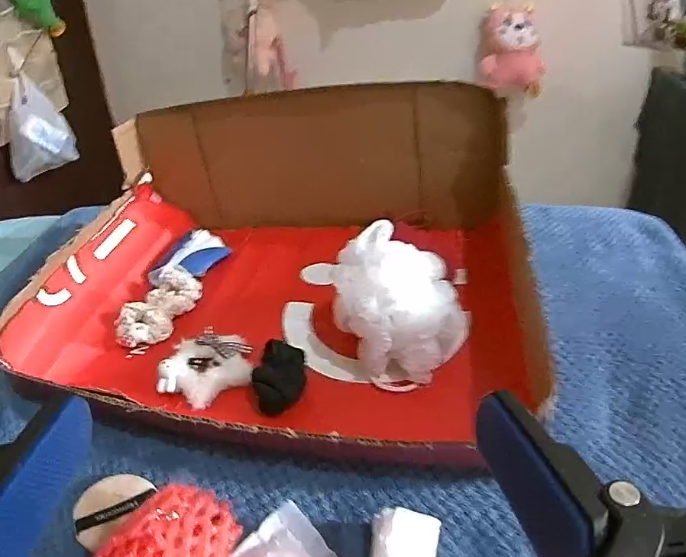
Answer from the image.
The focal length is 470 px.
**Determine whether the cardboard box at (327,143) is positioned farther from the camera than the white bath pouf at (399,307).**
Yes.

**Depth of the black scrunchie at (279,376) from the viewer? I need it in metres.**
0.265 metres.

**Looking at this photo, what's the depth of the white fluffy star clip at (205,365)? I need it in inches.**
11.7 inches.

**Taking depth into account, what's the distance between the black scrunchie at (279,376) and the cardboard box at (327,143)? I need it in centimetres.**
23.1 centimetres.

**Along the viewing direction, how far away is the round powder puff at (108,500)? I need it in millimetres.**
218 millimetres.

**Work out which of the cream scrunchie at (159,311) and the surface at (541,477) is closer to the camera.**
The surface at (541,477).

